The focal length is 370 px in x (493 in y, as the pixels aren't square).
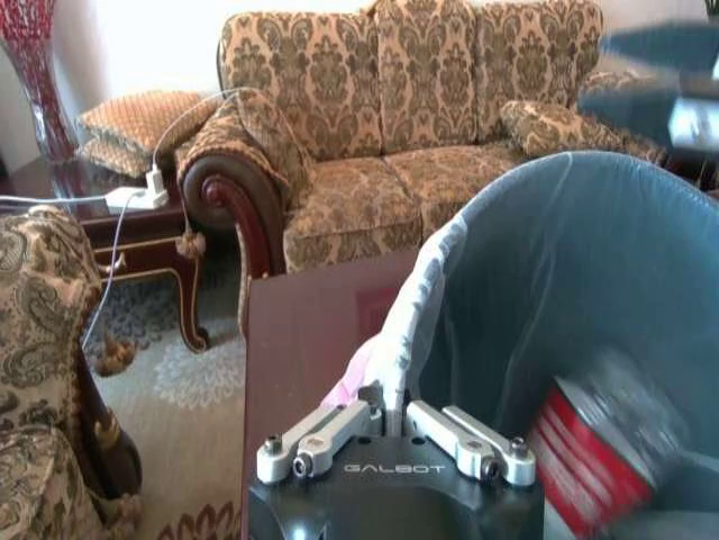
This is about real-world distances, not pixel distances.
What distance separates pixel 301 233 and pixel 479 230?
1.048m

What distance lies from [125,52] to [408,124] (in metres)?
1.355

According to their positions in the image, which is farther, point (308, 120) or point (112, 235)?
point (308, 120)

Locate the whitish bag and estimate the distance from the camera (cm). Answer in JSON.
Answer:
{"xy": [419, 303], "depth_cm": 17.9}

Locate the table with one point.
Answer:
(310, 349)

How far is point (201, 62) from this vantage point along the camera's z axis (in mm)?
1759

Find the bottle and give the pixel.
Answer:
(601, 449)

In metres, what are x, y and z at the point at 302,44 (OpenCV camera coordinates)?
(-0.275, -0.749, 1.602)

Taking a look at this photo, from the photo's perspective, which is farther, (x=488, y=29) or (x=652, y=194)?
(x=488, y=29)

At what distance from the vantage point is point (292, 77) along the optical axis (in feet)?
5.270

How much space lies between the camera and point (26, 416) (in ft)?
2.209

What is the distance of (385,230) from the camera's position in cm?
126.5

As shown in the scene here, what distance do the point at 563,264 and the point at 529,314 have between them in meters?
0.033

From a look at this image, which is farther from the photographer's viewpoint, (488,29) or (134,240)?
(488,29)

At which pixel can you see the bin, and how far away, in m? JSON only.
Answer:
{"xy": [584, 260], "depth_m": 0.237}

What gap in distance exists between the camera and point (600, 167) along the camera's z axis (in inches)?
8.45

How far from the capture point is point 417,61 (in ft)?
5.661

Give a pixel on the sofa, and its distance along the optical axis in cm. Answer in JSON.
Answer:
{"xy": [416, 101], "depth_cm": 175.1}

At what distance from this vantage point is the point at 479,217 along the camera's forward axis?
0.216 meters

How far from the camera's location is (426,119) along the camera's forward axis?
1.769 metres

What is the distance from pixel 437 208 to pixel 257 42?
95.3cm

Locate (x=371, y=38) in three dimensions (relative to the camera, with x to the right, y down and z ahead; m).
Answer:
(0.028, -0.806, 1.684)
